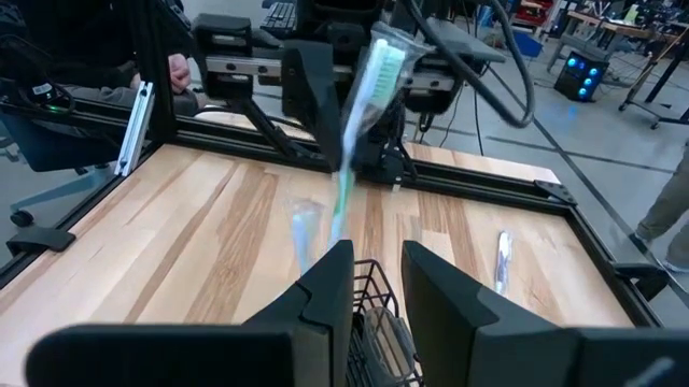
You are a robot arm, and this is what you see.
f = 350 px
What distance lies between the toothbrush at pixel (377, 90) and the tips of the gripper? Answer: 9.3 centimeters.
